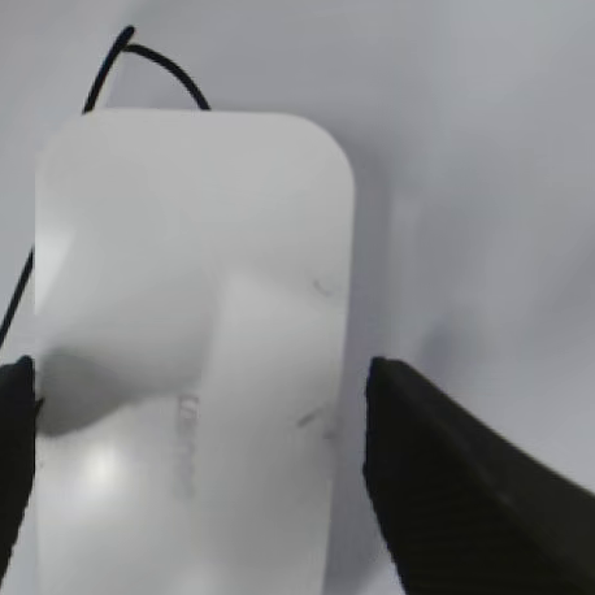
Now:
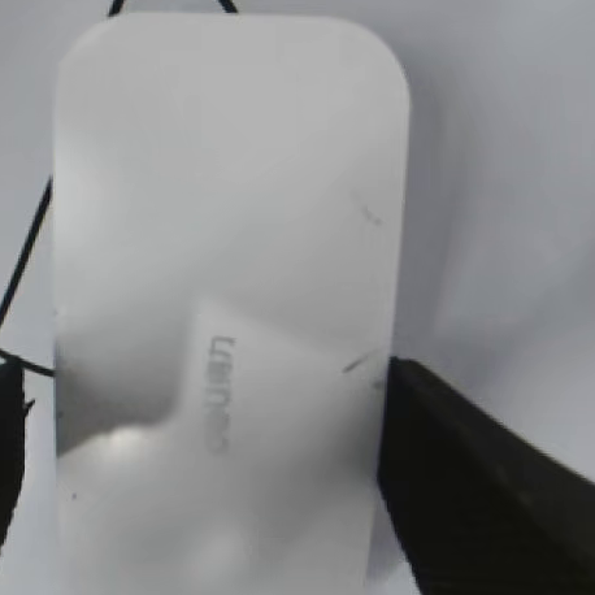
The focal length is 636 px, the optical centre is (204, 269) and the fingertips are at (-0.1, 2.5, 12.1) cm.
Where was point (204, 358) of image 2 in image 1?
[172, 414]
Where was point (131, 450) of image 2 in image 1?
[105, 493]
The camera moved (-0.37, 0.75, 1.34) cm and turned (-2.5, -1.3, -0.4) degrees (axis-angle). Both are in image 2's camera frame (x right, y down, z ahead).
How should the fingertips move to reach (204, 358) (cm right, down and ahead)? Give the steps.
Match in image 1: (172, 414)
Lens distortion: small
Corrected for the turn = (172, 414) rotated by (2.5, 1.3, 0.4) degrees = (186, 385)
Parallax in y = 385 - 358 = 27 px
Pixels from centre = 385 - 269 = 116 px
Depth = (focal length * move down - pixels from centre * move ahead) / parallax = (636 * 0.75 - 116 * 1.34) / 27 = (477 - 155.44) / 27 = 321.56 / 27 = 11.9 cm
Right of the camera = (x - centre x) * depth / focal length = (204 - 204) * 11.9 / 636 = 0.0 cm
Down from the camera = (y - centre y) * depth / focal length = (358 - 269) * 11.9 / 636 = 1.7 cm
From the fingertips = (right, down, depth) - fingertips = (0.0, 1.7, 11.9) - (-0.1, 2.5, 12.1) = (0.1, -0.8, -0.2) cm
Between the fingers? yes
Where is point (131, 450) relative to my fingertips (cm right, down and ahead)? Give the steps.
Match in image 1: (105, 493)
Lens distortion: small
Corrected for the turn = (105, 493) rotated by (2.5, 1.3, 0.4) degrees = (120, 461)
Parallax in x = 120 - 131 = -11 px
Pixels from centre = 120 - 204 = -84 px
Depth = (focal length * move right - pixels from centre * move ahead) / parallax = (636 * (-0.37) - (-84) * 1.34) / (-11) = (-235.32 - (-112.56)) / (-11) = -122.76 / (-11) = 11.2 cm
Right of the camera = (x - centre x) * depth / focal length = (131 - 204) * 11.2 / 636 = -1.3 cm
Down from the camera = (y - centre y) * depth / focal length = (450 - 269) * 11.2 / 636 = 3.2 cm
From the fingertips = (right, down, depth) - fingertips = (-1.3, 3.2, 11.2) - (-0.1, 2.5, 12.1) = (-1.2, 0.7, -0.9) cm
Between the fingers? yes
